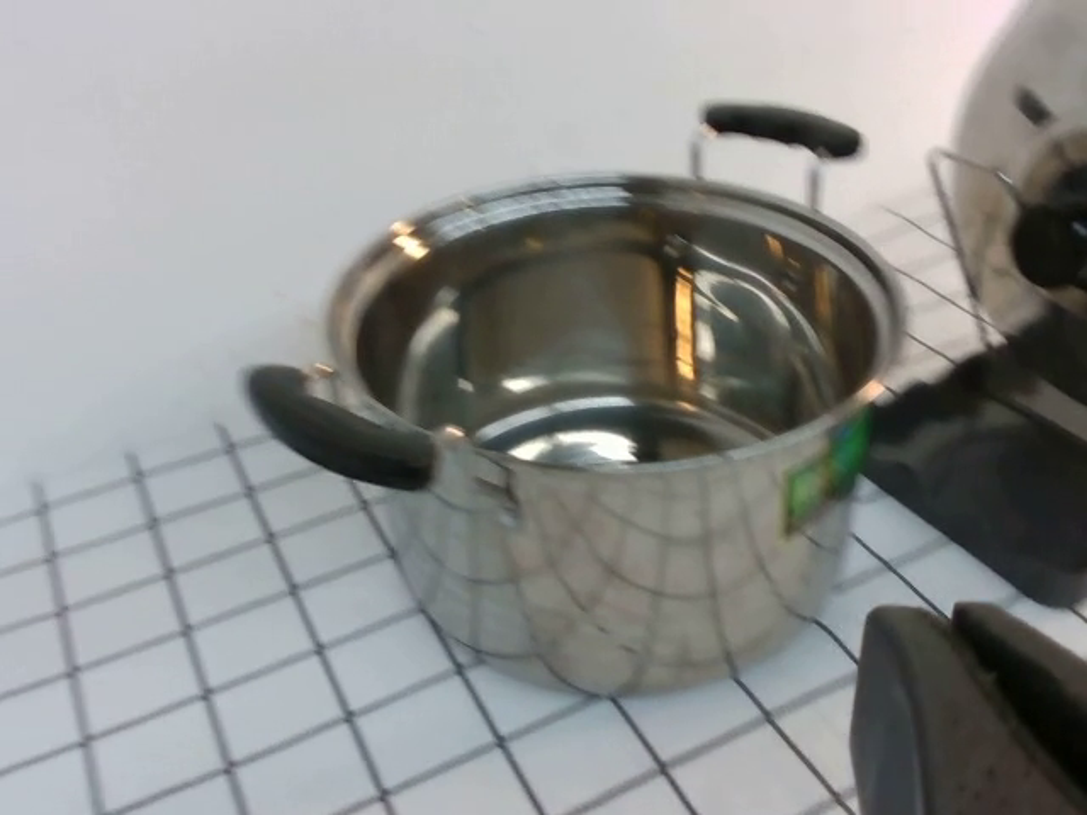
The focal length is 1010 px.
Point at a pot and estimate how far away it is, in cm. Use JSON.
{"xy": [608, 377], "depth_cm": 52.8}
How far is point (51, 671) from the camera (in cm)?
45.0
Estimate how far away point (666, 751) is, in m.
0.38
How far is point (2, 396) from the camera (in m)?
0.51
